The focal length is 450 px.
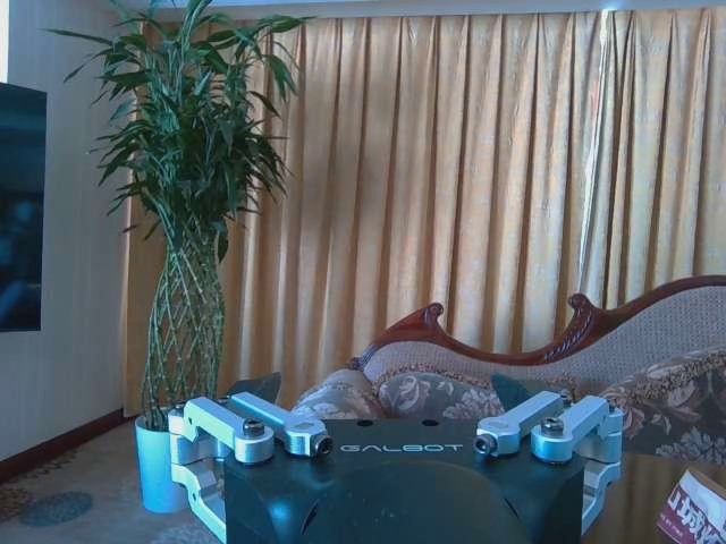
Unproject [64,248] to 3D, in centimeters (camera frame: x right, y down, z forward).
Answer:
(-148.2, -14.4, 218.4)

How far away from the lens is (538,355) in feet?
5.76

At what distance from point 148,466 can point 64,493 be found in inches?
18.22

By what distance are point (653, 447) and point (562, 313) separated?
916mm

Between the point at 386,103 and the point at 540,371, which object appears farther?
the point at 386,103

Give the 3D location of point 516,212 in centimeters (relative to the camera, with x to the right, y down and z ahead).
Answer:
(77.0, -33.2, 226.0)

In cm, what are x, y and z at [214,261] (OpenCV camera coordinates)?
(-64.0, -7.2, 190.8)

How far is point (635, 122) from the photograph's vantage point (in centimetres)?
218.6

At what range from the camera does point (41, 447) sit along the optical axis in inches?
83.26

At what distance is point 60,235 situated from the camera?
7.076 feet

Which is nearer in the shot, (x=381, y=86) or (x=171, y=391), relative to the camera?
(x=171, y=391)

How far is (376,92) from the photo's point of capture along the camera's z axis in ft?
7.78

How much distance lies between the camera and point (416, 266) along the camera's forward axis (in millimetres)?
2359

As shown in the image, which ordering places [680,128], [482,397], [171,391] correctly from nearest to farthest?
[482,397] → [171,391] → [680,128]

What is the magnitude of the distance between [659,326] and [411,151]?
4.579 ft

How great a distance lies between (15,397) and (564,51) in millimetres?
3060

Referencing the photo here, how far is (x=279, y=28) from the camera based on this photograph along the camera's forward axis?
1.87m

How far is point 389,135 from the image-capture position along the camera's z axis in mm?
2370

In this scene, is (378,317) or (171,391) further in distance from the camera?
(378,317)

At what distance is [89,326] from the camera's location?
2.37 meters

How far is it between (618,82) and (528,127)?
0.48 m

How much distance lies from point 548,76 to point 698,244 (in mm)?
1105

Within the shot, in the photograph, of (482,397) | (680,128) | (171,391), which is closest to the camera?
(482,397)
